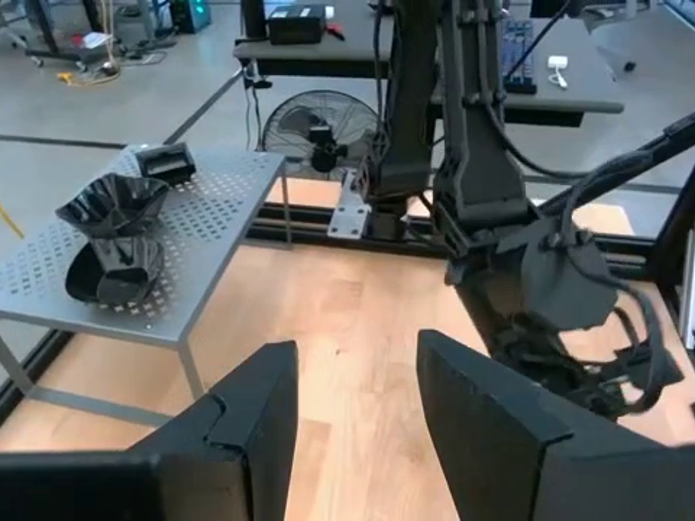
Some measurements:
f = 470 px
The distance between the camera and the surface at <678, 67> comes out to 344 cm.
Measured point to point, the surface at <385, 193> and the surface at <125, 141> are 250 cm apart.
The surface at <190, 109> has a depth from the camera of 295 cm.
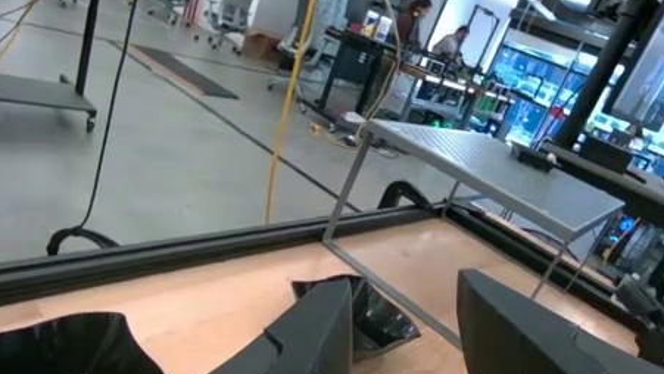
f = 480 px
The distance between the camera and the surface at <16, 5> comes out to 355 cm.
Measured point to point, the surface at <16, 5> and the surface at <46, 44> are 43 cm apart.
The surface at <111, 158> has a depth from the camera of 243 cm.
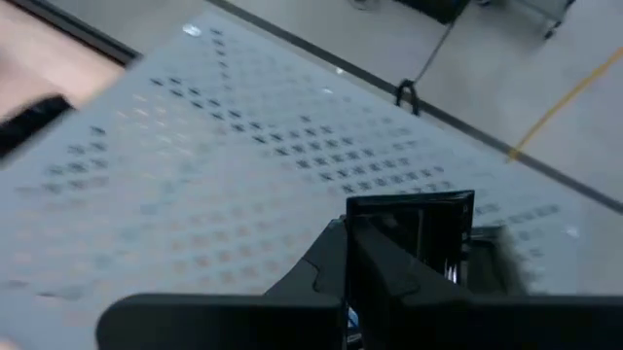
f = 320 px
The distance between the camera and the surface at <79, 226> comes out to 15 cm.
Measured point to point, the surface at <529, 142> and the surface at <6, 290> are 190 cm apart.
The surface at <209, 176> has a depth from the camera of 18 cm.
